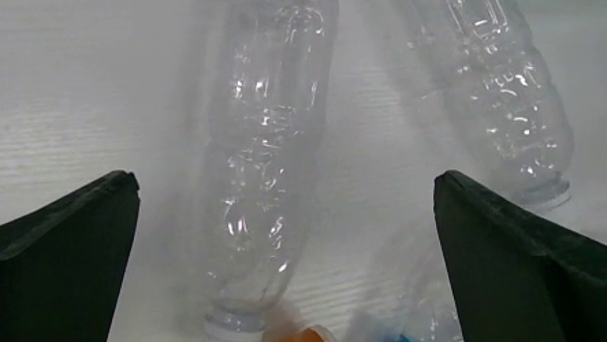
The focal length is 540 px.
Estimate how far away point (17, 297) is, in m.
0.089
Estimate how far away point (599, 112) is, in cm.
41.9
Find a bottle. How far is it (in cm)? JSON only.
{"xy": [457, 4], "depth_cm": 36.3}
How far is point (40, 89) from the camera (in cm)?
29.3
